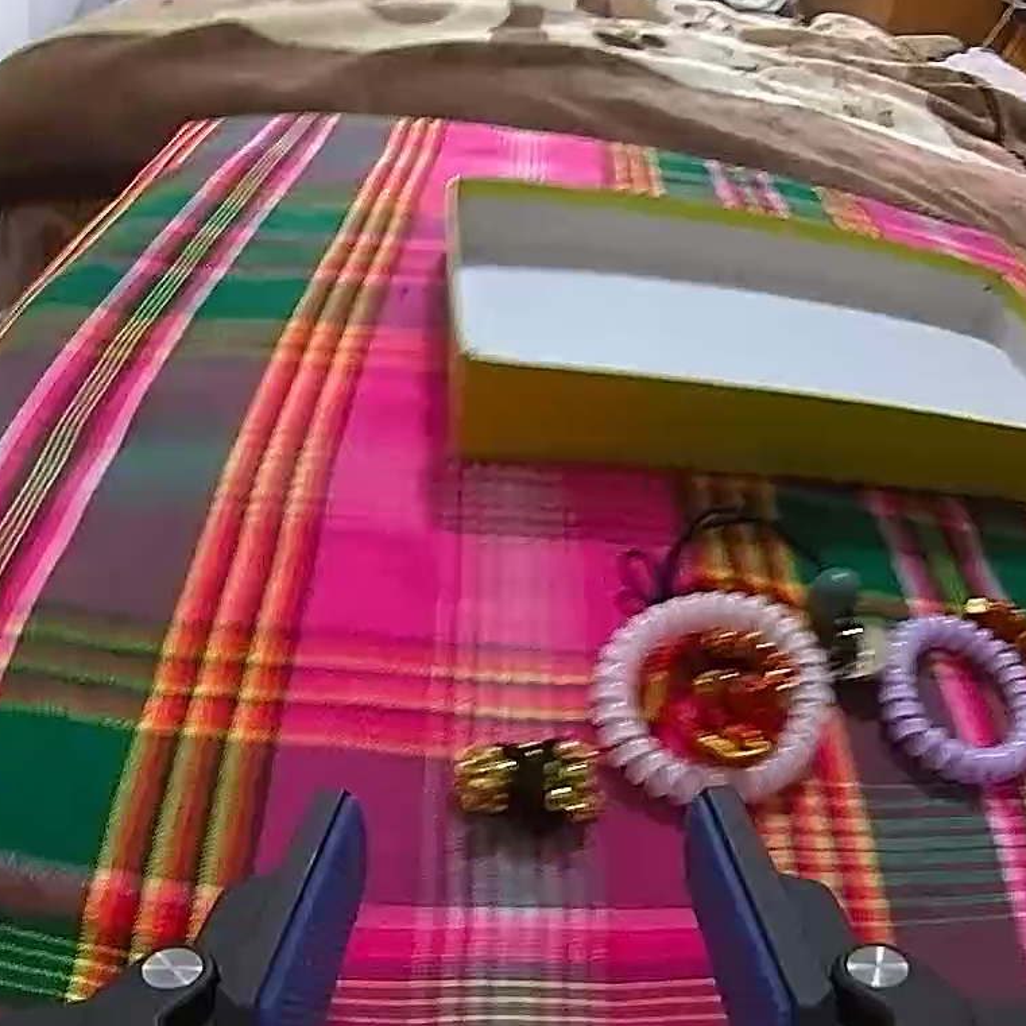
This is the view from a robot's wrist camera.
[request] Given the empty yellow box and the plaid cloth, return the one closer to the camera. Answer in a sentence.
[reply] Of the empty yellow box and the plaid cloth, the one in front from the camera's view is the plaid cloth.
[request] Given the small gold-and-black clip and the brown blanket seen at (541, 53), return the one closer to the camera. Answer in a sentence.
[reply] Of the small gold-and-black clip and the brown blanket, the one in front from the camera's view is the small gold-and-black clip.
[request] What's the length of the vector from the empty yellow box seen at (792, 440) to the small gold-and-black clip seen at (526, 779)? Use centimetres. Answer in a sentence.
[reply] Going straight from the empty yellow box to the small gold-and-black clip covers 13.8 cm.
